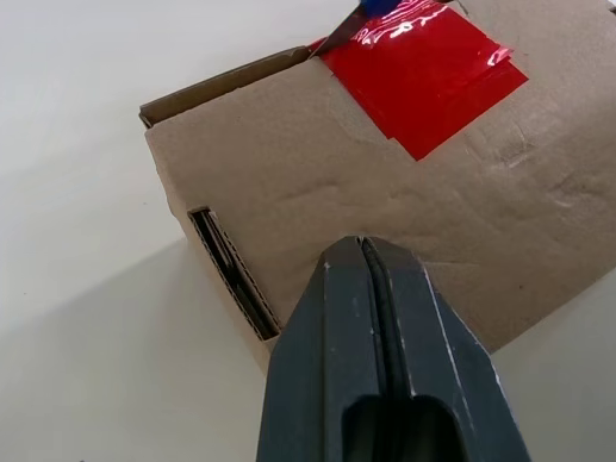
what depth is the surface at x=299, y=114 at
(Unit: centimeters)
Around 11.6 cm.
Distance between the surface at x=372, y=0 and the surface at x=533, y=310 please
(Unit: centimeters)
The distance is about 8.8 cm.
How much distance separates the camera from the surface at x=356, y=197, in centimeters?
Approximately 10.6 cm.
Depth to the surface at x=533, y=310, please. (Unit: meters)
I'd say 0.096 m.
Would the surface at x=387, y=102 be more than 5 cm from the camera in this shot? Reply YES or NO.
YES
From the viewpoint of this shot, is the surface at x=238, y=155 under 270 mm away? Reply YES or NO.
YES
